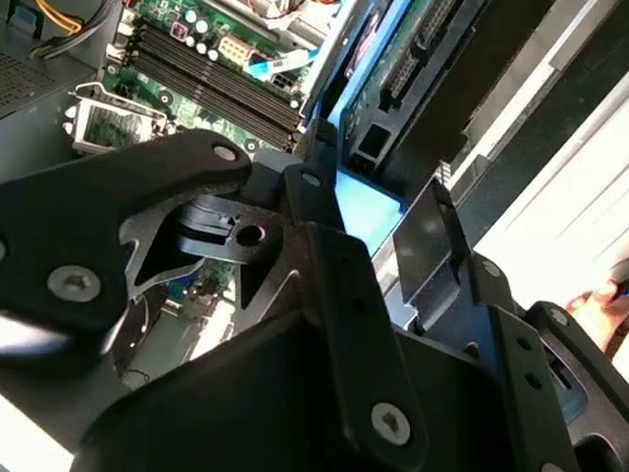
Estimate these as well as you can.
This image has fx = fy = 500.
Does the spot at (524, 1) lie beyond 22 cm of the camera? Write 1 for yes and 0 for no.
0
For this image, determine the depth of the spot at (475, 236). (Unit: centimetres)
22.2
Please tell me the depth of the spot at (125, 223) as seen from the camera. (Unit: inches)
3.2
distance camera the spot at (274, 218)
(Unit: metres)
0.107
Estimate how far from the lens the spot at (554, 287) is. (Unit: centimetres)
43.5
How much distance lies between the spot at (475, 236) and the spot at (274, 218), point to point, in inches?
5.5
